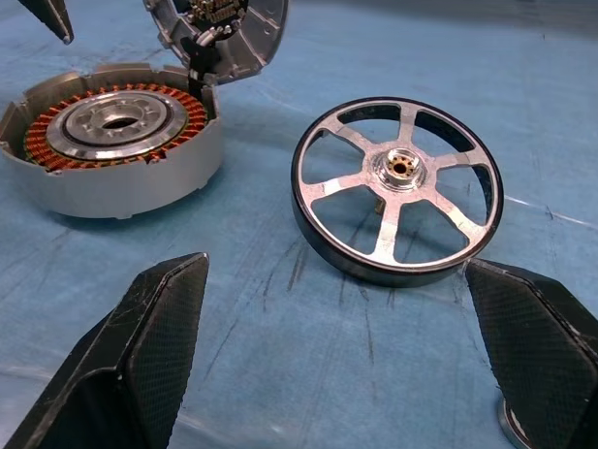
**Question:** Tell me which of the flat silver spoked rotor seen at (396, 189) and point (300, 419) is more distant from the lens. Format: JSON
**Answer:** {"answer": "flat silver spoked rotor seen at (396, 189)"}

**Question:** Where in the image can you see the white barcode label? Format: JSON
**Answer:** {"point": null}

